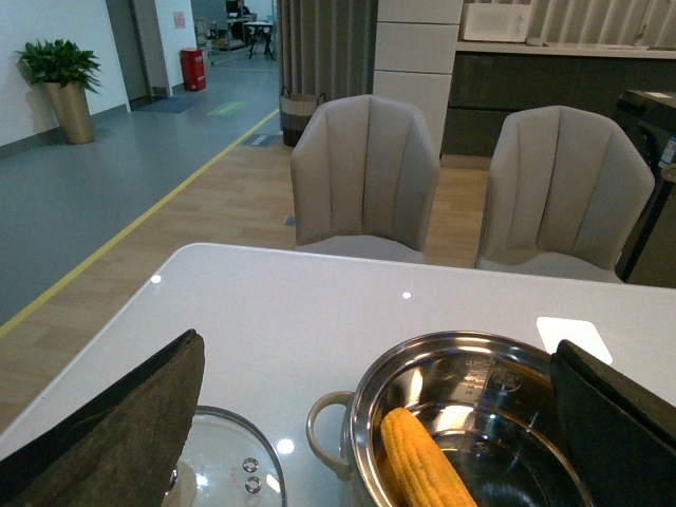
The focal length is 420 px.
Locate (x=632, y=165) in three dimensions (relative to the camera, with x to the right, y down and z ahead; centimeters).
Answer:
(80.6, -25.9, 114.3)

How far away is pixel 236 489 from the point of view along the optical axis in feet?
1.386

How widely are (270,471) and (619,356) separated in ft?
1.693

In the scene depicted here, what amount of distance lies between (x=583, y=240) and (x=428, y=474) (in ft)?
4.012

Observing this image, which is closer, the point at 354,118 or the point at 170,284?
the point at 170,284

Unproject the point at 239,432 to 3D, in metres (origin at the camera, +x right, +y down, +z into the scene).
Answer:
(-0.113, 0.198, 0.481)

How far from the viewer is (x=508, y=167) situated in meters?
1.204

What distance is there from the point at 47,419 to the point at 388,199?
1074 mm

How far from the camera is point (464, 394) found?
1.356 feet

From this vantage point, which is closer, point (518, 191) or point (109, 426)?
point (109, 426)

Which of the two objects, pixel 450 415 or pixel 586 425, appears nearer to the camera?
pixel 586 425

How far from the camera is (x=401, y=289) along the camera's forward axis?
74.2 centimetres

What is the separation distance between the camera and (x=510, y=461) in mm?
400

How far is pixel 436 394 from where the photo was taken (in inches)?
16.29

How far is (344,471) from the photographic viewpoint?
32.8 centimetres

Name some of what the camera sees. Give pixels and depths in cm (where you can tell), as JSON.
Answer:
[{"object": "corn", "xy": [423, 459], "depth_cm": 33.1}, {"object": "glass lid", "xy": [227, 465]}]

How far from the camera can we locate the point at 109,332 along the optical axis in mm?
632

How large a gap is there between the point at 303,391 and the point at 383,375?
0.193 m
